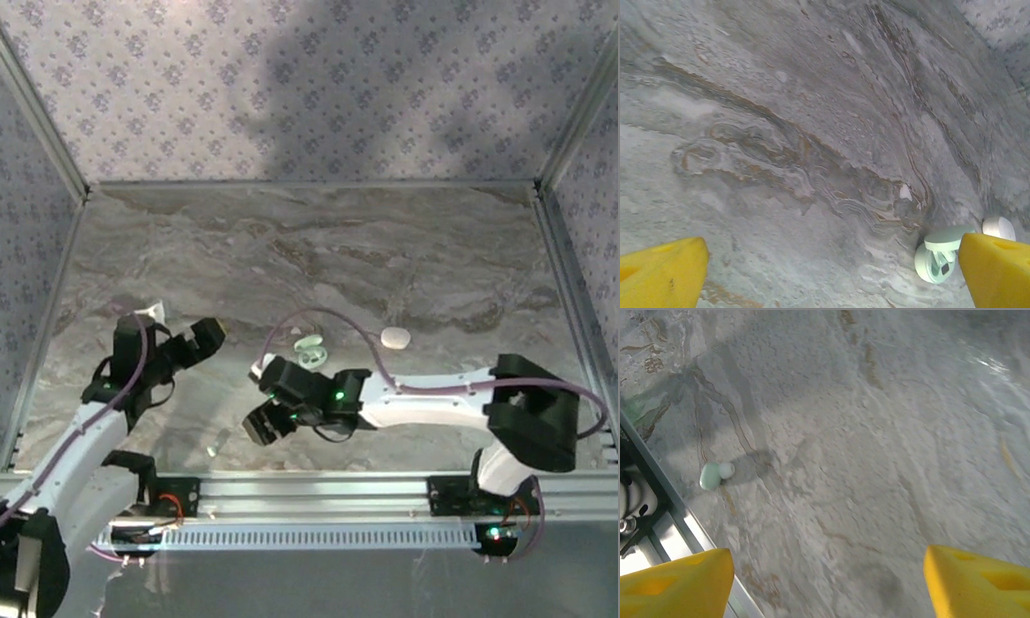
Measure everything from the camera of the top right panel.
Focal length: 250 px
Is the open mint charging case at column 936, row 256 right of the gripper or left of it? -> Right.
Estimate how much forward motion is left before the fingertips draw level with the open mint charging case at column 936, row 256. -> About 4.8 in.
